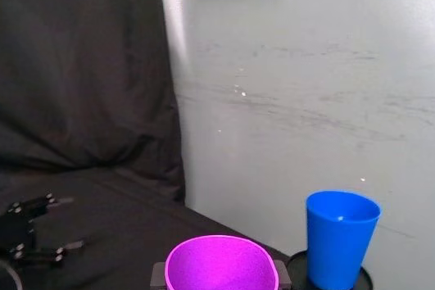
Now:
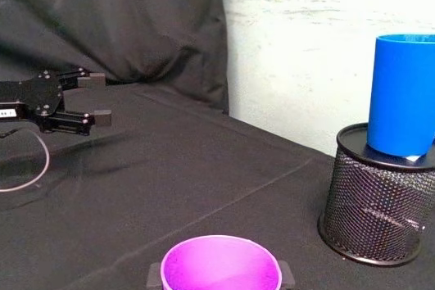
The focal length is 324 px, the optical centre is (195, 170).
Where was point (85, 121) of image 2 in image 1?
[59, 258]
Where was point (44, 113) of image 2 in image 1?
[18, 255]
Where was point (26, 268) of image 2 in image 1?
out of view
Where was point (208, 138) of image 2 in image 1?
[171, 238]
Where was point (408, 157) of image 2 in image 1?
out of view
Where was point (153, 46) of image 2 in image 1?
[111, 136]
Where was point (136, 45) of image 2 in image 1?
[94, 136]
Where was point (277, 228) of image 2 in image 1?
out of view
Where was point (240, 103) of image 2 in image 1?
[195, 176]
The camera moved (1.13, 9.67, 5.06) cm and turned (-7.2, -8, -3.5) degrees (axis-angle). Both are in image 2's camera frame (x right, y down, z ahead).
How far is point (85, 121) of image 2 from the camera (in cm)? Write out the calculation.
Match in image 1: (59, 258)
Lens distortion: small
With the camera's turn undone = (59, 258) rotated by (7.2, 8, 3.5) degrees = (109, 206)
Shift in y = 206 − 121 = 85 px
Pixels from centre = 206 − 170 = 36 px
Depth = (focal length × move down − pixels from centre × move ahead) / shift = (324 × 9.67 − 36 × 5.06) / 85 = (3133.08 − 182.16) / 85 = 2950.92 / 85 = 34.7 cm
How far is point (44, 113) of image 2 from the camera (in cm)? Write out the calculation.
Match in image 1: (18, 255)
Lens distortion: small
With the camera's turn undone = (18, 255) rotated by (7.2, 8, 3.5) degrees = (73, 200)
Shift in y = 200 − 113 = 87 px
Pixels from centre = 200 − 170 = 30 px
Depth = (focal length × move down − pixels from centre × move ahead) / shift = (324 × 9.67 − 30 × 5.06) / 87 = (3133.08 − 151.8) / 87 = 2981.28 / 87 = 34.3 cm
